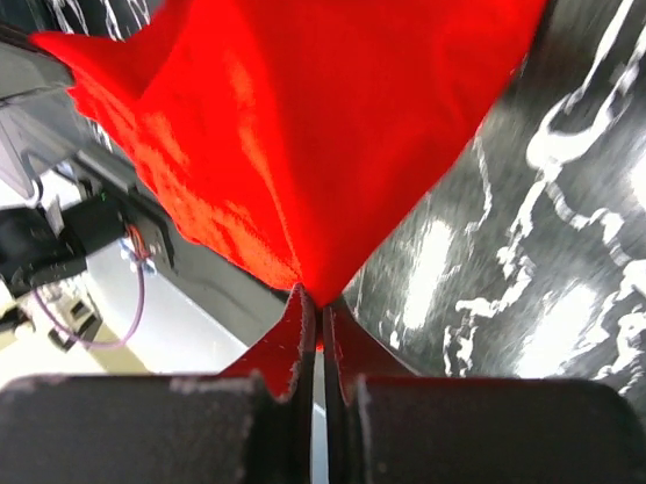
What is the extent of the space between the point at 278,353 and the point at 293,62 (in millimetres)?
102

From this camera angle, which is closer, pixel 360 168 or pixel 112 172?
pixel 360 168

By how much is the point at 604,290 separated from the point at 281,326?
0.158 metres

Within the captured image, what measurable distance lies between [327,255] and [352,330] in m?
0.037

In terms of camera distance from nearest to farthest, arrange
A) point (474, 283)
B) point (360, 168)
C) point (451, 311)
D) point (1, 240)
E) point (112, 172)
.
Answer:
1. point (360, 168)
2. point (474, 283)
3. point (451, 311)
4. point (1, 240)
5. point (112, 172)

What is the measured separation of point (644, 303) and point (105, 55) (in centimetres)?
25.5

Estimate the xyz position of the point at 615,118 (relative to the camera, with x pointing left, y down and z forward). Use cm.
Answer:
(-10.3, -4.3, 15.7)

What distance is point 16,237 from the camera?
1.470 feet

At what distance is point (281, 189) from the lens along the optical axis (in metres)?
0.140

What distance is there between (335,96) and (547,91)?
0.082 meters

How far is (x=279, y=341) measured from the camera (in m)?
0.096

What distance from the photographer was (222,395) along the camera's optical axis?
34mm

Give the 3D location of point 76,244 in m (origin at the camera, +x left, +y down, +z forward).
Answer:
(0.269, 0.003, 0.493)

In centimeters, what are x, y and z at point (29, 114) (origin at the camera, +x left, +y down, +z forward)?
(28.4, -12.4, 43.5)

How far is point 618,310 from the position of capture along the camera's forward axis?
194 mm

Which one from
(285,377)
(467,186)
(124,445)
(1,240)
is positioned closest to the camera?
(124,445)

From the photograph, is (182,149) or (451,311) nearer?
(182,149)

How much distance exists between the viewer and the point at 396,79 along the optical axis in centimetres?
15.6

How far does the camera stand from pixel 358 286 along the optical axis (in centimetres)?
31.2

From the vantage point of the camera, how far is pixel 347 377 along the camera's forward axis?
7.5 cm

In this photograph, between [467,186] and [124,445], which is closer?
[124,445]

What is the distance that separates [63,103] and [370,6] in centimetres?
41.7

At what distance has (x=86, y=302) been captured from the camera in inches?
42.04
